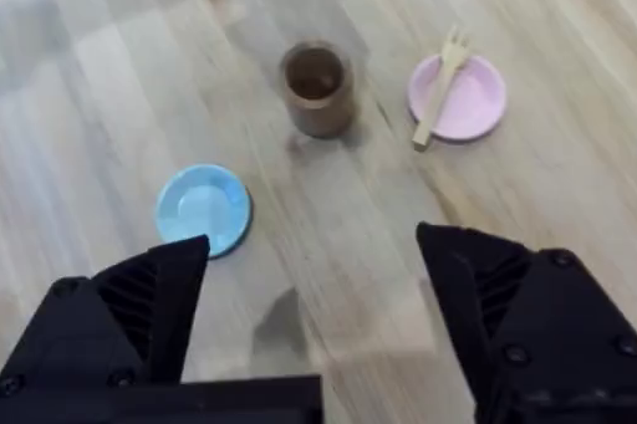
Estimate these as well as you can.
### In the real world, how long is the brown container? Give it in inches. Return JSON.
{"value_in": 3.0}

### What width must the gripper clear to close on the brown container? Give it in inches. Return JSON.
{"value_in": 2.1}

